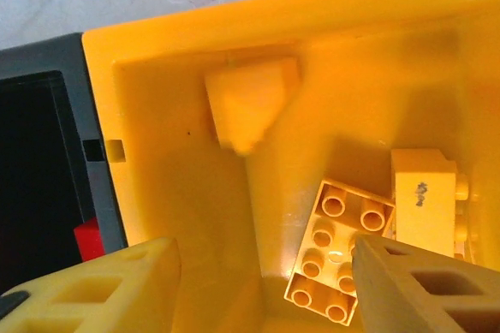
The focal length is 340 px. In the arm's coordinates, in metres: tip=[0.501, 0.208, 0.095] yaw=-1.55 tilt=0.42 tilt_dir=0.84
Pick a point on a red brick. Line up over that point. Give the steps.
Red brick: pixel (88, 239)
Going straight down, the gripper lands at: (311, 176)
Gap right in the picture ≈ -0.110 m
Gap up in the picture ≈ -0.035 m
Picture right, in the arm's axes = (cos(yaw), sin(yaw)) = (cos(-1.55), sin(-1.55)) = (0.021, -1.000)
Picture up, in the arm's axes = (-sin(yaw), cos(yaw)) = (1.000, 0.021)
Move = gap right × picture right + gap up × picture up = -0.110 × (0.021, -1.000) + (-0.035) × (1.000, 0.021) = (-0.037, 0.109) m
Target = tip + move = (0.501, 0.208) + (-0.037, 0.109) = (0.464, 0.317) m
Length of the move = √((-0.037)² + 0.109²) = 0.115 m
Already lined up (within 0.02 m)? 0.115 ≥ 0.02, so no
